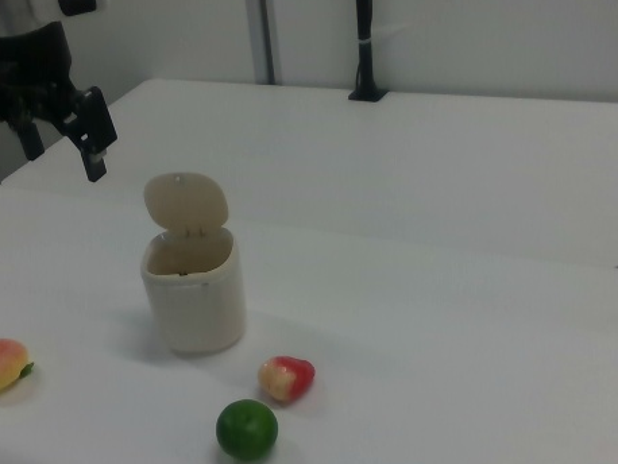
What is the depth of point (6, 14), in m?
0.71
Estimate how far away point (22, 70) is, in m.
0.75
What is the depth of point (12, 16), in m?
0.71
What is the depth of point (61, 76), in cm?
77.5
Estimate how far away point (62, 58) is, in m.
0.77
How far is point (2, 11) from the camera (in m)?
0.71
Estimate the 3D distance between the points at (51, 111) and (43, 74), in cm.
4.3
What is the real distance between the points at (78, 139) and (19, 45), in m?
0.11
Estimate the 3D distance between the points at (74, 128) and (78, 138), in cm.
1.0
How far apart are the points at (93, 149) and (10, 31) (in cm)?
13.4
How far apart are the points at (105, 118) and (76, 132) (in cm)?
3.5
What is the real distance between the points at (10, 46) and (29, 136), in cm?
14.8
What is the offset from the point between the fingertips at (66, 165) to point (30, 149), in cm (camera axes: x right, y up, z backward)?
-4.1, 1.8, -0.8
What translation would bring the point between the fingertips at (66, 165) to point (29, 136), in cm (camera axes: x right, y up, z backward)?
-4.0, 3.0, -0.1
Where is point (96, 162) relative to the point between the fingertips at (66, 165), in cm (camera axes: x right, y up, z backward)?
4.0, -0.3, 4.6
